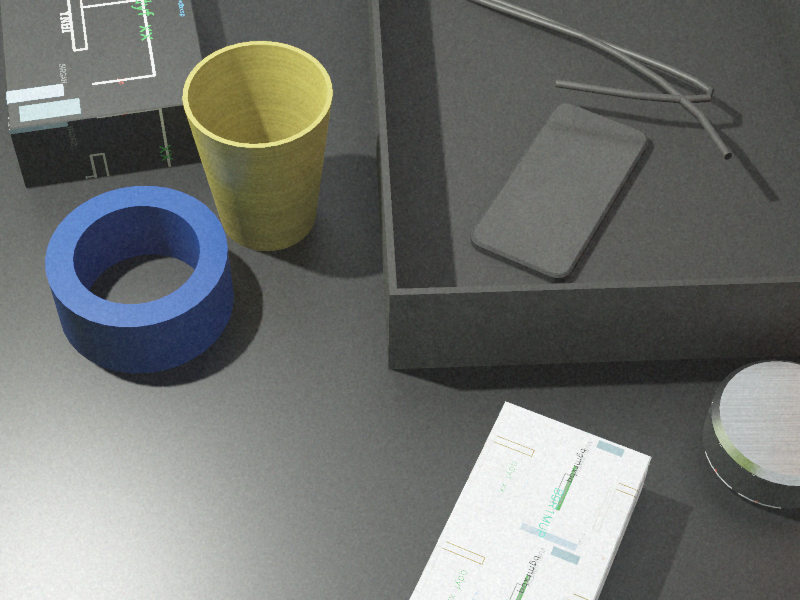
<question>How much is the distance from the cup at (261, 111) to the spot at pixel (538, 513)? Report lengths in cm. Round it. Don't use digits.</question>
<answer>thirty-two centimetres</answer>
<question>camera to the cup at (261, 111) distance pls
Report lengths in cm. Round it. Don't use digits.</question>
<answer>ninety-two centimetres</answer>
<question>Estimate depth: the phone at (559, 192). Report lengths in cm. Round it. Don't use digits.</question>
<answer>ninety-five centimetres</answer>
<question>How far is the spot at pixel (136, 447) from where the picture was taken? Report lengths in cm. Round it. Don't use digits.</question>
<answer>eighty-four centimetres</answer>
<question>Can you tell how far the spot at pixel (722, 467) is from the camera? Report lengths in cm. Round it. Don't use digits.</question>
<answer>eighty-two centimetres</answer>
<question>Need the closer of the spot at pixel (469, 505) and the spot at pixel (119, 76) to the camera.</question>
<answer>the spot at pixel (469, 505)</answer>
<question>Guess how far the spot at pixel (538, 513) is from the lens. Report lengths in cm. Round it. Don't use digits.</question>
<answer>seventy-eight centimetres</answer>
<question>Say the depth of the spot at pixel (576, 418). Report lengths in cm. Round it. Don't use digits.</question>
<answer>eighty-six centimetres</answer>
